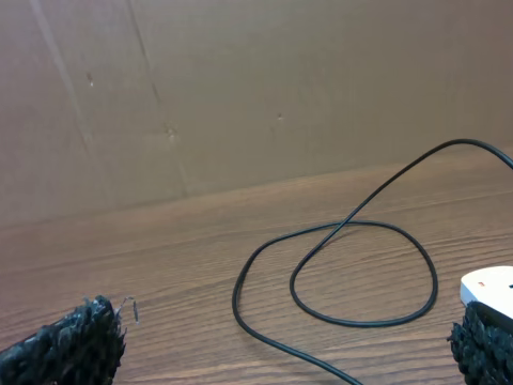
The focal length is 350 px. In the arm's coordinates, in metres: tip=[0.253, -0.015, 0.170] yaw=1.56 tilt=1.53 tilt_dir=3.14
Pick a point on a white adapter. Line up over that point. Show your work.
White adapter: at (503, 287)
Spot straight below the gripper: below the image
Offset right in the image ≈ 0.157 m
Offset up in the image ≈ 0.162 m
Image right, in the arm's axes = (cos(yaw), sin(yaw)) = (cos(1.56), sin(1.56)) = (0.011, 1.000)
Image up, in the arm's axes = (-sin(yaw), cos(yaw)) = (-1.000, 0.011)
Move = offset right * image right + offset up * image up = 0.157 * (0.011, 1.000) + 0.162 * (-1.000, 0.011) = (-0.160, 0.159) m
New position = tip + move = (0.253, -0.015) + (-0.160, 0.159) = (0.093, 0.144) m
Length of the move = sqrt((-0.160)^2 + 0.159^2) = 0.226 m
Lined up to begin with (within 0.02 m)? 0.226 >= 0.02, so no
